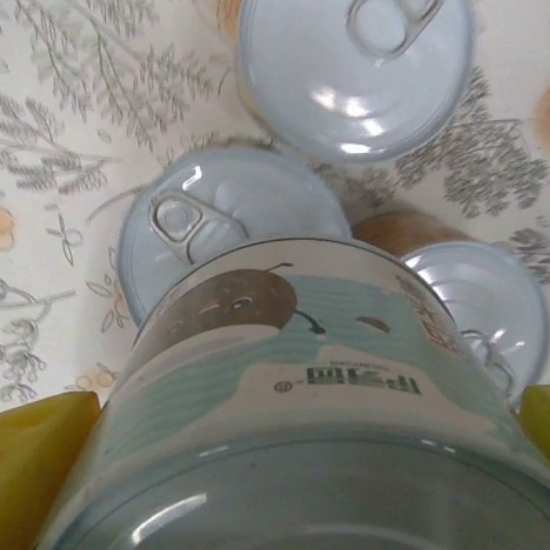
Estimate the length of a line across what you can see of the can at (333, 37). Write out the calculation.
Physical size ≈ 7.3 cm
Opposite edges: (238, 35), (471, 42)
Size in the image = √((471 - 238)² + (42 - 35)²) = 233 px
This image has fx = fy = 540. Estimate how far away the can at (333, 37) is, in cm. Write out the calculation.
Depth = focal length × physical size / size in the image = 540 × 7.3 / 233 = 16.9 cm
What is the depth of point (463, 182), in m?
0.239
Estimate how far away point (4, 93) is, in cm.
20.8
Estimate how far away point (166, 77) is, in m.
0.215
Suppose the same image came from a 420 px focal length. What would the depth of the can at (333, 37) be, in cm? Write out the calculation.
Depth = focal length × physical size / size in the image = 420 × 7.3 / 233 = 13.2 cm
